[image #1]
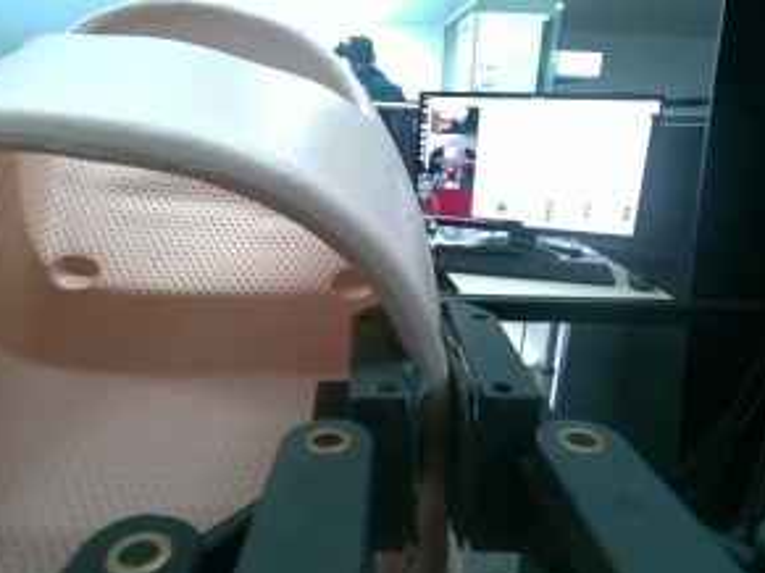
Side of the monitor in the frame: right.
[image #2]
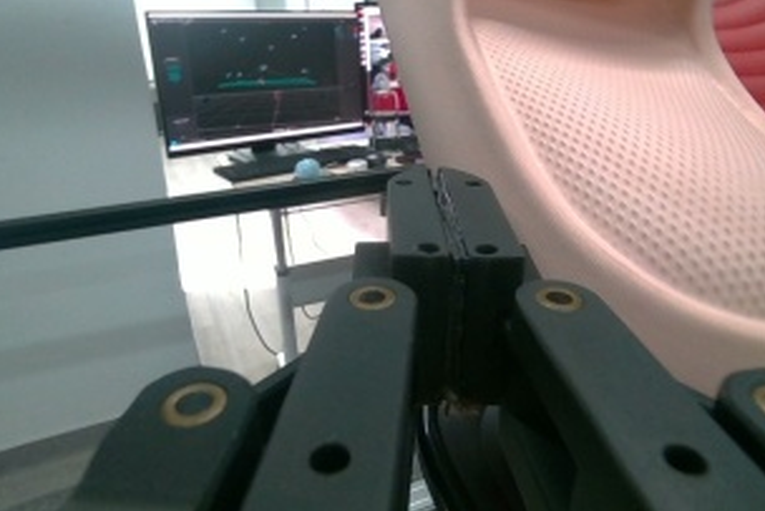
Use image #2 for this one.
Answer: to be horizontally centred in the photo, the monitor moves right.
